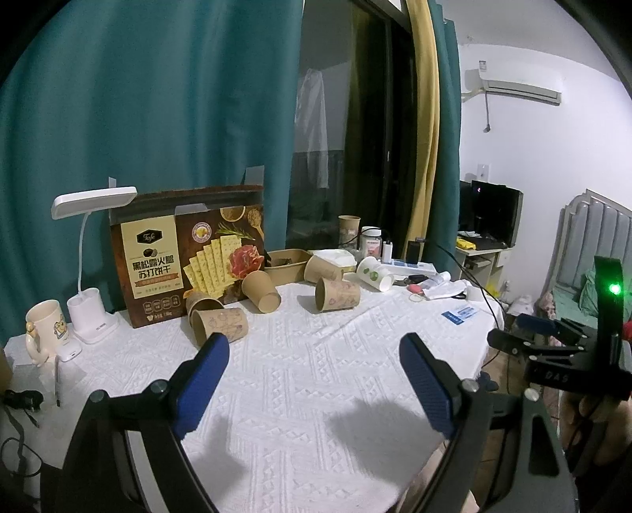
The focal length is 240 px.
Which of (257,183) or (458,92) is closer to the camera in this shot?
(257,183)

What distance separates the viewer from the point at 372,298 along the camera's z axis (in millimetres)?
580

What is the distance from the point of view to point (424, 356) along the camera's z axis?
9.0cm

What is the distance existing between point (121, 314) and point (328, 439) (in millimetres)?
503

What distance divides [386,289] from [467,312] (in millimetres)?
223

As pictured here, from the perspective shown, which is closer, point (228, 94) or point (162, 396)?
point (162, 396)

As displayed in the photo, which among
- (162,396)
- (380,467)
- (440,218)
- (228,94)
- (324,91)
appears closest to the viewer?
(162,396)

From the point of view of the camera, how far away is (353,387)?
320 mm

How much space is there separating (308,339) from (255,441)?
0.734 ft

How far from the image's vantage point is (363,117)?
46.51 inches

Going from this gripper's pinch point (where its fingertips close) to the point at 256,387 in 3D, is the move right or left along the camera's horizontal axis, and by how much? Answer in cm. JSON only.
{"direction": "left", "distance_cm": 8.1}

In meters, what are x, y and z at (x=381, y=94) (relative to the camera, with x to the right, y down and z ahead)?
(0.383, -0.968, 1.063)

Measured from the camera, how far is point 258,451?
21.4 cm

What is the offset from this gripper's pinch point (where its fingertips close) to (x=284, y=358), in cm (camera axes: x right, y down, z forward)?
(-4.7, 11.3, 24.7)

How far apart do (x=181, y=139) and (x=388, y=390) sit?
645 mm

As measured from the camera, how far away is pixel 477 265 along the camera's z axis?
1.25 m

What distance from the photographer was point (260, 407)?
27.8 cm

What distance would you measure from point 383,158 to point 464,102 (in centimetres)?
149.2

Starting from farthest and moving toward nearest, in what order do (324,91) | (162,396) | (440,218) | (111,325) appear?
(324,91) > (440,218) > (111,325) > (162,396)

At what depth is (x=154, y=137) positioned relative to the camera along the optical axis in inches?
15.48

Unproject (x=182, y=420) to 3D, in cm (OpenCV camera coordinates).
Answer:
(-4.4, 5.2, 6.1)

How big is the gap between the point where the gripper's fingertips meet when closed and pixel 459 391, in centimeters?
8.3

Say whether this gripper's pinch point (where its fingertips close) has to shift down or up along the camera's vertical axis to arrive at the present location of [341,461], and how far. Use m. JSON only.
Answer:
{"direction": "down", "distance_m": 0.181}

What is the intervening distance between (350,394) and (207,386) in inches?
10.81

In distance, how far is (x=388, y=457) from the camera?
0.682ft

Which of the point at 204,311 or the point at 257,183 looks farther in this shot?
the point at 257,183

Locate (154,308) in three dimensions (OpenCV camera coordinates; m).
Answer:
(-0.323, 0.082, 0.413)
